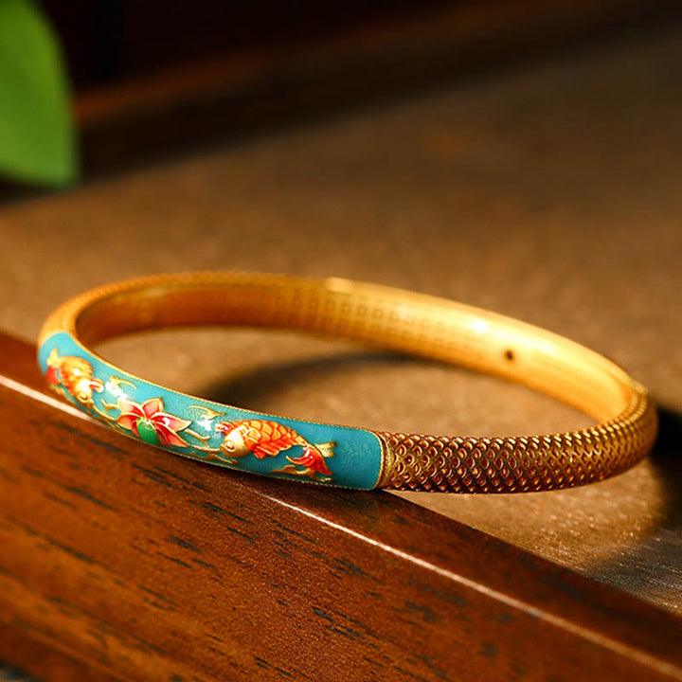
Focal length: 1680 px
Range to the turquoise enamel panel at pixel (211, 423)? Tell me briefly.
The depth of the turquoise enamel panel at pixel (211, 423) is 158 millimeters.
